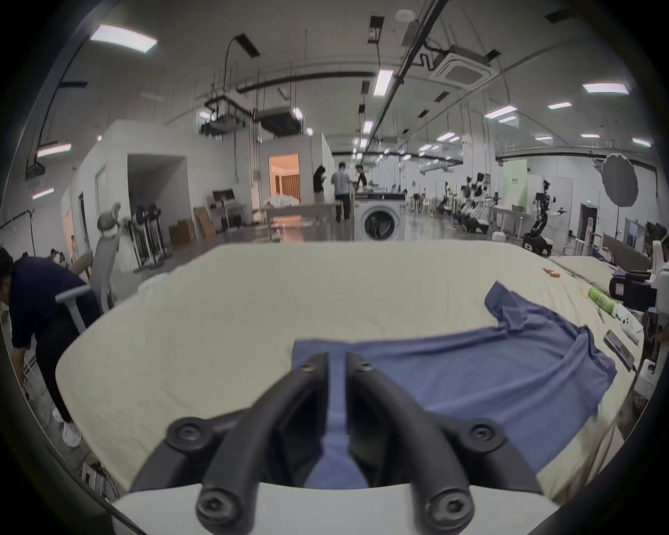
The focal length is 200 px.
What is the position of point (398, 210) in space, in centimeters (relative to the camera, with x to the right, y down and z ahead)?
(70.5, -63.9, 208.1)

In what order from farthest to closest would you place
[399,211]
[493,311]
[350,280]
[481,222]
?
[481,222] > [399,211] > [350,280] > [493,311]

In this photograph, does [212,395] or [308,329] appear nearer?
[212,395]

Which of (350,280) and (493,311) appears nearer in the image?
(493,311)

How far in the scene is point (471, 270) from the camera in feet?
2.109

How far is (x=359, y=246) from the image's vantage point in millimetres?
986

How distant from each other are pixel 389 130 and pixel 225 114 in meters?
6.342

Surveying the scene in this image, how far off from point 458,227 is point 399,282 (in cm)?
553.1

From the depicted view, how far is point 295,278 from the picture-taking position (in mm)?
641

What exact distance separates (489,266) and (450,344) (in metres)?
0.577

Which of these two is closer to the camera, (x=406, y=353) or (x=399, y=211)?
(x=406, y=353)

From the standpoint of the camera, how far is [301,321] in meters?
0.420

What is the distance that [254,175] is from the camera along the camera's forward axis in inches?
238.98

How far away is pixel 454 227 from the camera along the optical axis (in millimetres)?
4902

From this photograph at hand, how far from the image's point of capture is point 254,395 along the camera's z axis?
24.0cm

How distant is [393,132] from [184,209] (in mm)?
8217

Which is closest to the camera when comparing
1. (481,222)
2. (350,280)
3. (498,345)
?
(498,345)

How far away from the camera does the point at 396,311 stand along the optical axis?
446 mm

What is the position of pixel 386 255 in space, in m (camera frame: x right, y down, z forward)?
(0.225, -0.055, 0.845)

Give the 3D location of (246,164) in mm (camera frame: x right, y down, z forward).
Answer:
(-3004, -3511, 5660)

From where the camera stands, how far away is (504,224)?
176.40 inches

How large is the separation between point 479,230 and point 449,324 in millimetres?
5144

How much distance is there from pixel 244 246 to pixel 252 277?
0.503 meters
